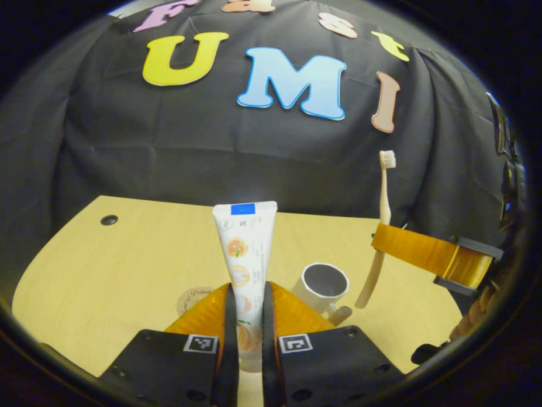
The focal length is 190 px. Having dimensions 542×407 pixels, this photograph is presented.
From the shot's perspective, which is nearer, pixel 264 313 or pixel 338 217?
pixel 264 313

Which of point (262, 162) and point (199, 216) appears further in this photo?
point (262, 162)

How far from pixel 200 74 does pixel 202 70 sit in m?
0.02

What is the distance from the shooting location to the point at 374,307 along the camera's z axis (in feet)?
1.07

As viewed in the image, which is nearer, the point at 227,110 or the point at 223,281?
the point at 223,281

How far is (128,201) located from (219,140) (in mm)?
440

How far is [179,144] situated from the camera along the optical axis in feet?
2.08

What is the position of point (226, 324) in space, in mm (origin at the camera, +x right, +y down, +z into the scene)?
(-22, 74, 79)

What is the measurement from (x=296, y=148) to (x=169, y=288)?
66.5cm

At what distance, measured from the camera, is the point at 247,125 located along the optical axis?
2.118 feet

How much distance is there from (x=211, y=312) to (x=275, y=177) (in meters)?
0.68

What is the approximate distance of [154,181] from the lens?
26.13 inches

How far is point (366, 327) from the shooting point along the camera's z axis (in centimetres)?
27.3

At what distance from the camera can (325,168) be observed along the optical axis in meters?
0.75

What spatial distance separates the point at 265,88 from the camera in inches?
23.36

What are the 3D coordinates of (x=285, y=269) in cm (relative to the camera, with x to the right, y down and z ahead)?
(3.7, 18.0, 42.7)

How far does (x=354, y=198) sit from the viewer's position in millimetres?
836

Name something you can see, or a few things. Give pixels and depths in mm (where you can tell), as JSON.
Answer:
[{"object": "desk", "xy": [126, 266], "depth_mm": 303}, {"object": "cup", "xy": [323, 285]}, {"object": "upright toothpaste", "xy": [244, 248], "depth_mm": 103}]
